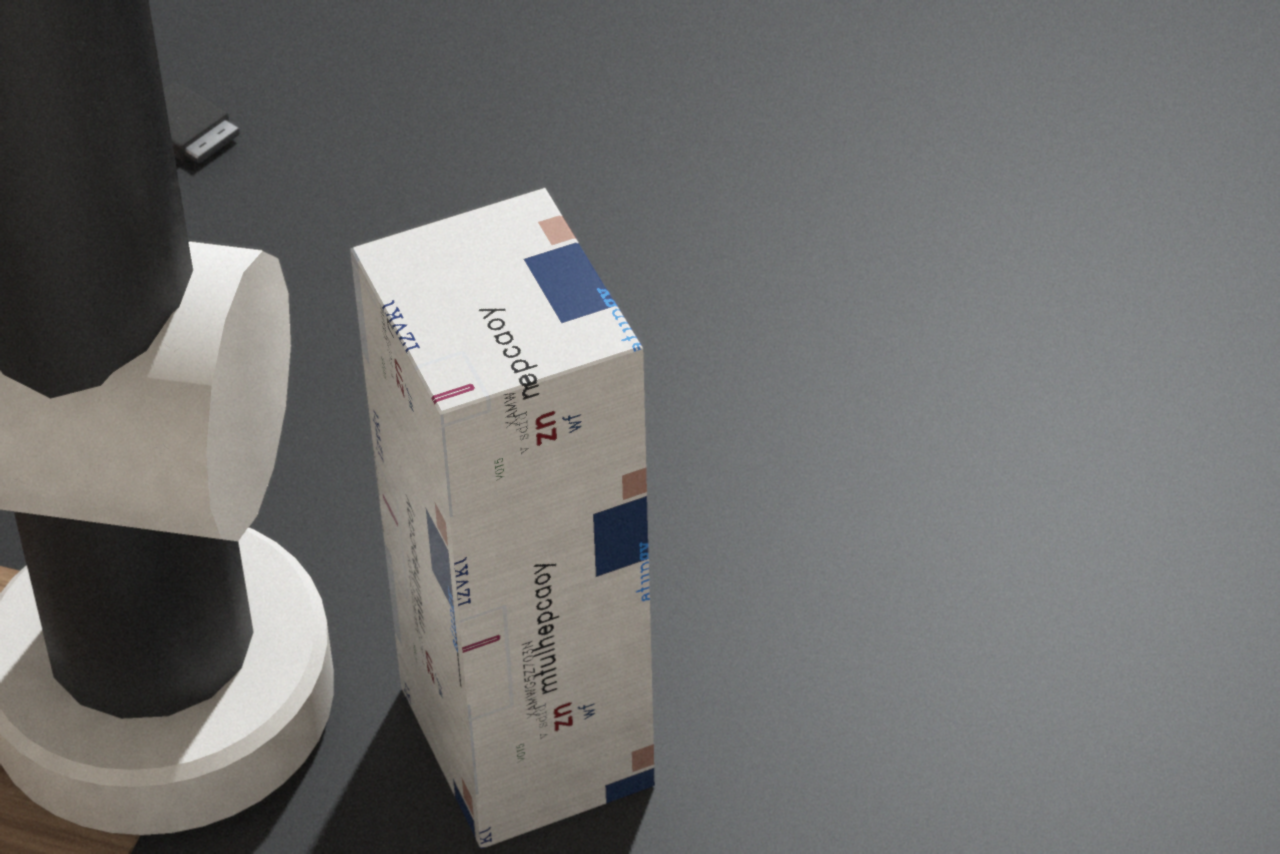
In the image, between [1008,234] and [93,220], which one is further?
[1008,234]

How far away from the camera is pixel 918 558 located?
1.20 metres

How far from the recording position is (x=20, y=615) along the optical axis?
3.743 feet

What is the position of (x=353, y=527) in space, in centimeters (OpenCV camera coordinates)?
(-10.5, 3.7, 121.4)

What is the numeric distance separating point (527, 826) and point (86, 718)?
152 millimetres

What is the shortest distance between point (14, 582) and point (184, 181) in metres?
0.25

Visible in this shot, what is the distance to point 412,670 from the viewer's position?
1.13m

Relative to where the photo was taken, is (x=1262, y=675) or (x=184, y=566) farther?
(x=1262, y=675)

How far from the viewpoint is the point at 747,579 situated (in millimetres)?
1194

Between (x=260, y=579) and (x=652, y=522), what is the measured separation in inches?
5.97

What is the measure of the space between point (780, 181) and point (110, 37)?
1.549 ft

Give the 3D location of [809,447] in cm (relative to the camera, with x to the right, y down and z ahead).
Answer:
(6.3, 0.8, 123.7)

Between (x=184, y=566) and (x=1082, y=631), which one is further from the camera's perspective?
(x=1082, y=631)

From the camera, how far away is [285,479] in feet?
4.04

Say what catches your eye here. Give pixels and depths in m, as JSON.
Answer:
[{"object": "box", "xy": [512, 510], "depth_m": 1.000}]

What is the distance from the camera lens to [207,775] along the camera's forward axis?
1.10 metres

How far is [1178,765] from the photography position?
1.13 meters

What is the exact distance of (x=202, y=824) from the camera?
43.94 inches
